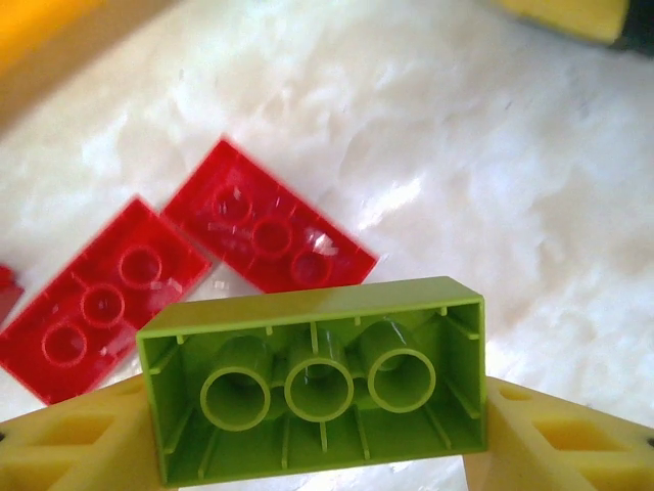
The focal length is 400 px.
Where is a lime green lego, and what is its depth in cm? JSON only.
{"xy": [280, 384], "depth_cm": 7.9}
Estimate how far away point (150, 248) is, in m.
0.123
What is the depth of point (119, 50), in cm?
14.5
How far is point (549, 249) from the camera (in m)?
0.162
